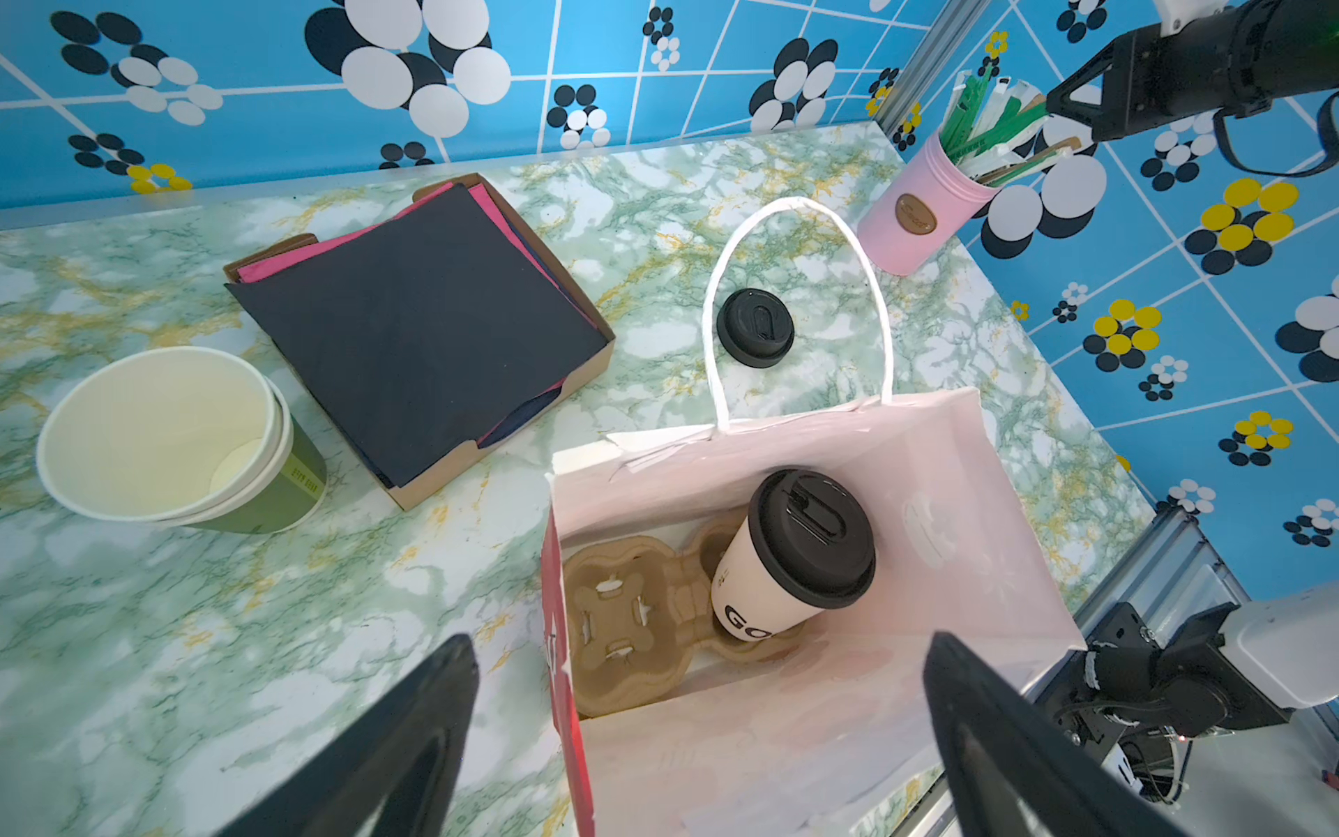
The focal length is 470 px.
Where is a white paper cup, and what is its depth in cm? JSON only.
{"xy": [797, 562], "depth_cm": 26.5}
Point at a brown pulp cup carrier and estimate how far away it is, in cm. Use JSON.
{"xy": [639, 588], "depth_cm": 33.2}
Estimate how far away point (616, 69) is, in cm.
51.1
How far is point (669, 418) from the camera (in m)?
0.417
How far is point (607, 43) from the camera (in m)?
0.484
